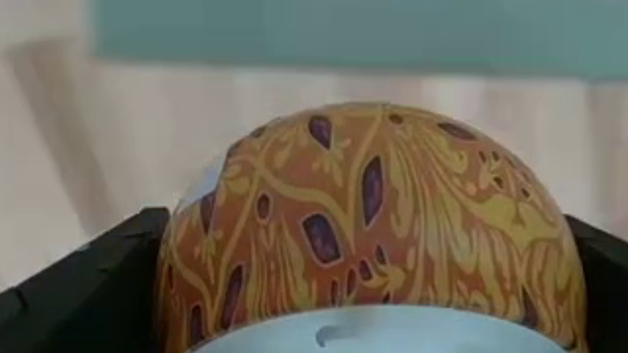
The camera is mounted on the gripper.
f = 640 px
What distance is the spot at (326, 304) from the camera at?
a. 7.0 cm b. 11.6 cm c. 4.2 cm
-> a
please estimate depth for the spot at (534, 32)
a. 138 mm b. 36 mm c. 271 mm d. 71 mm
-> c
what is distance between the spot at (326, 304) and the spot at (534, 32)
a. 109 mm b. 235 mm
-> b
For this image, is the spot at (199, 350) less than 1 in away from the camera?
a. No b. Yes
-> a
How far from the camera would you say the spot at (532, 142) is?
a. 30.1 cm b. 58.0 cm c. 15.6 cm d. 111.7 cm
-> a
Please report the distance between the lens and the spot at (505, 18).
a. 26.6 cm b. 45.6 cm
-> a
